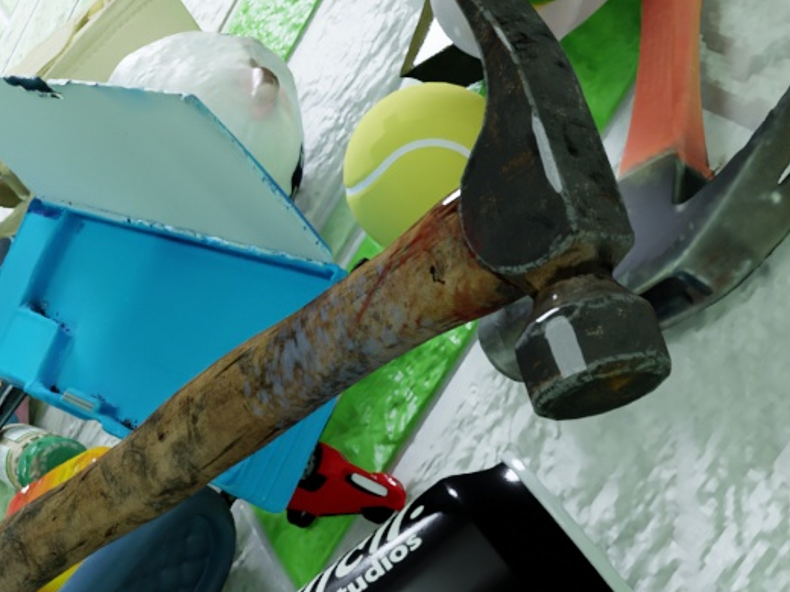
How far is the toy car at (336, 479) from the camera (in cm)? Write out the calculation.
Edges: (309, 457), (405, 504)
Physical size ≈ 4.1 cm
Size in pixels = √((405 − 309)² + (504 − 457)²) = 107 px
Focal length ≈ 1390 px
Distance from the camera = focal length × physical size ÷ size in pixels = 1390 × 4.1 ÷ 107 = 53.3 cm
